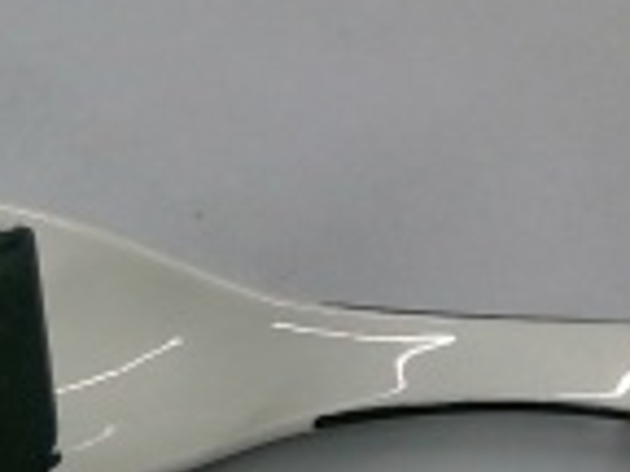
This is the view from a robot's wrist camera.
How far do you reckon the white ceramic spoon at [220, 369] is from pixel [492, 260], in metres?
I'd say 0.047m.
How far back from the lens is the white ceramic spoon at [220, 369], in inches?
Its depth is about 5.3in.
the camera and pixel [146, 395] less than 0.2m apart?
Yes
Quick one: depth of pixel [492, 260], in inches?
I'd estimate 5.9in.
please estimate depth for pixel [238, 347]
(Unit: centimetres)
It's 13.7cm away.
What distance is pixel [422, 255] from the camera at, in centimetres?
Roughly 15.1cm from the viewpoint.
